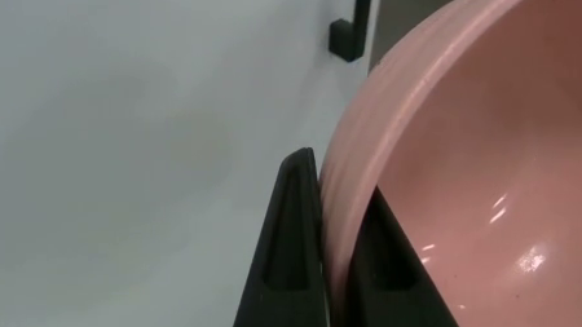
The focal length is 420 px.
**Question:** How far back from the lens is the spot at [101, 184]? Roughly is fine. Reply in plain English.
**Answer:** The estimated depth of the spot at [101, 184] from the camera is 24 centimeters.

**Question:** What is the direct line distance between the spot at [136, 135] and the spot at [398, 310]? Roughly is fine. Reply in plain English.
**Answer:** The spot at [398, 310] lies at a distance from the spot at [136, 135] of about 20 centimeters.

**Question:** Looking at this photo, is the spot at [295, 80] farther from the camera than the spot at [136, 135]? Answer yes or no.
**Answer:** yes

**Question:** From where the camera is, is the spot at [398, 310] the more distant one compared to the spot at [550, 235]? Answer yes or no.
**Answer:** no

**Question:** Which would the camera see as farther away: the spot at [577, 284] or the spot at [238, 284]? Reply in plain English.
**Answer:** Between the spot at [577, 284] and the spot at [238, 284], the one lying at greater depth is the spot at [238, 284].

